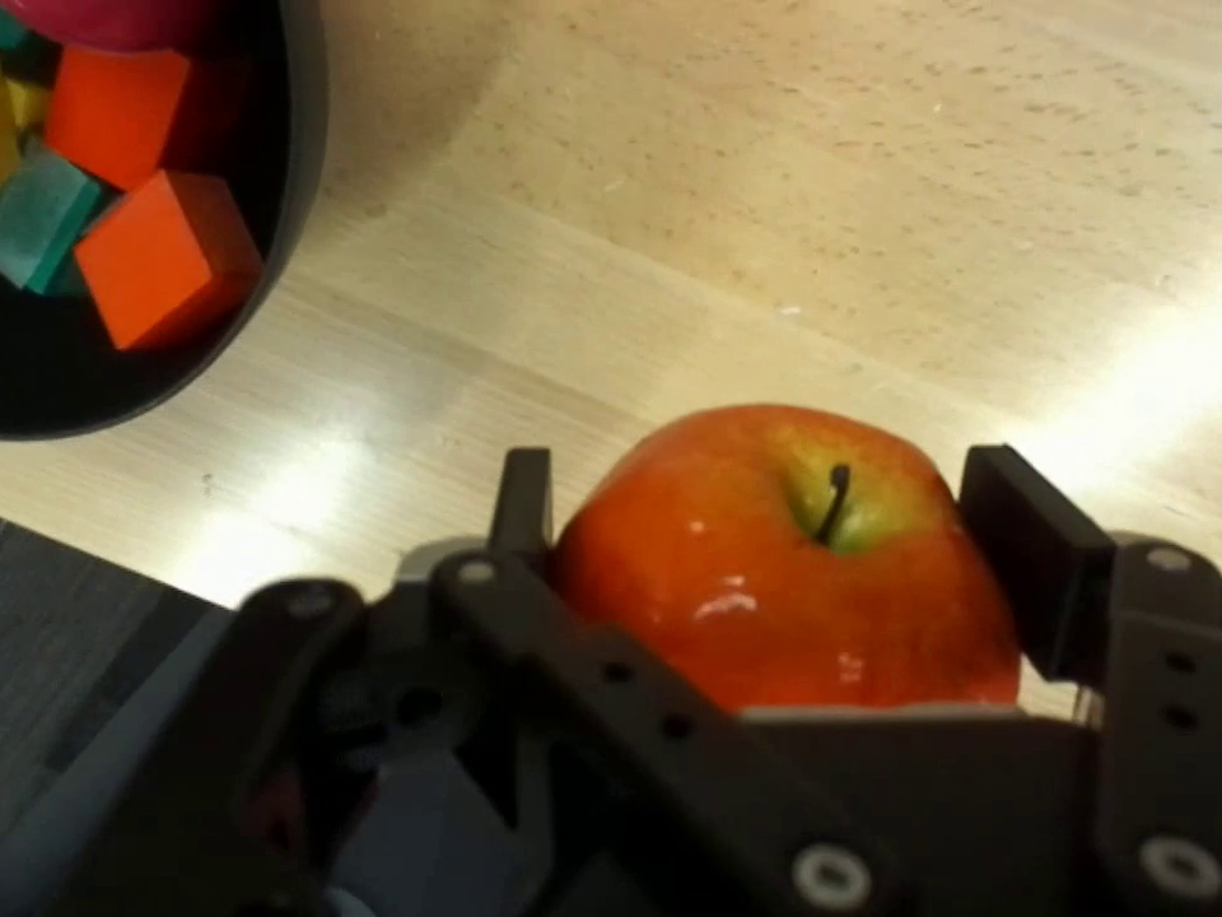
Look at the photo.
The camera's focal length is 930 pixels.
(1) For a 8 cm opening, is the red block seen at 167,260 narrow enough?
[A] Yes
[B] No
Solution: A
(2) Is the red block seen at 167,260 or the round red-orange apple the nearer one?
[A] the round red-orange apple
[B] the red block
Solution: A
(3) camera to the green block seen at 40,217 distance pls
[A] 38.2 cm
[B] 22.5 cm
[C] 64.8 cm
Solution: B
